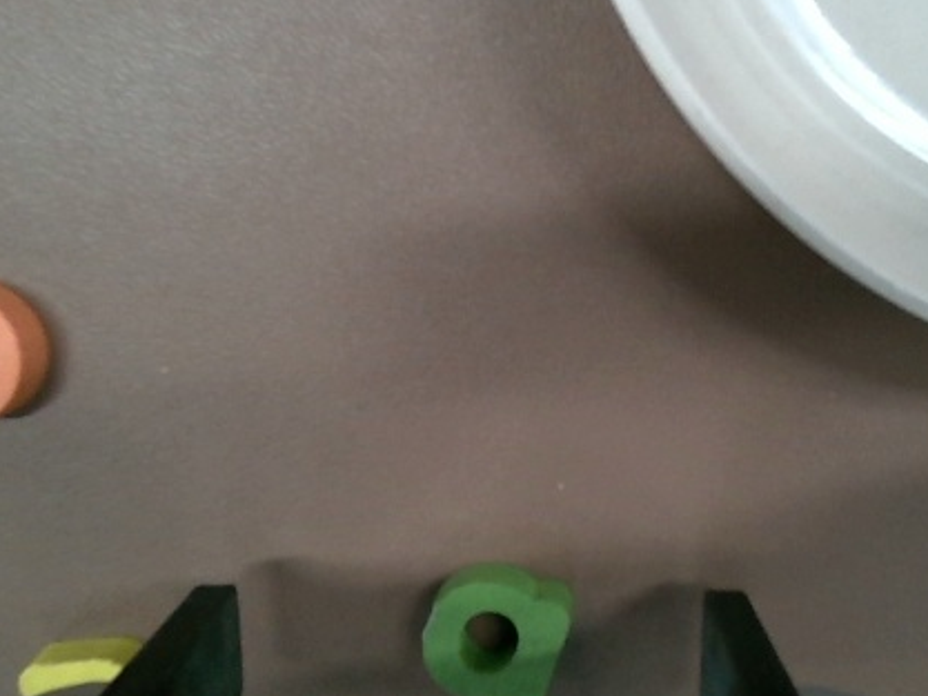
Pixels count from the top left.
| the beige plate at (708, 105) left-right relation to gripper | right |
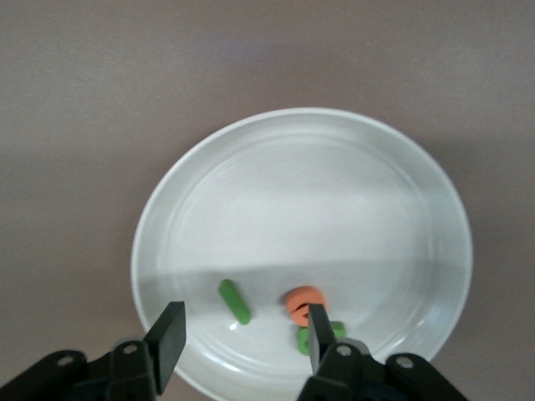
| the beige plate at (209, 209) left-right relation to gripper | left |
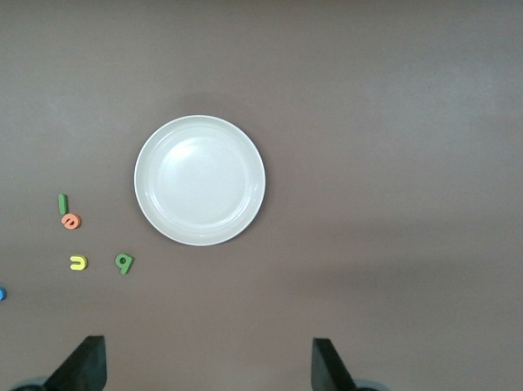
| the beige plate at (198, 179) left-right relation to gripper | left |
